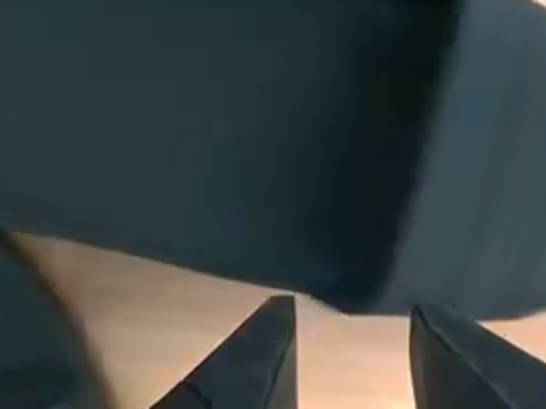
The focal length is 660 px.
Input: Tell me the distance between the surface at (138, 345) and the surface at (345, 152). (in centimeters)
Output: 8.8
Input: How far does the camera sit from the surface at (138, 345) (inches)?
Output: 8.0
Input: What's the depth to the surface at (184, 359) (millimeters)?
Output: 207
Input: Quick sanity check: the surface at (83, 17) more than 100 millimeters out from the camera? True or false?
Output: true
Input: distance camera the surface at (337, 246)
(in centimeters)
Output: 20.6
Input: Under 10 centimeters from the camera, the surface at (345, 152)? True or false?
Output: false
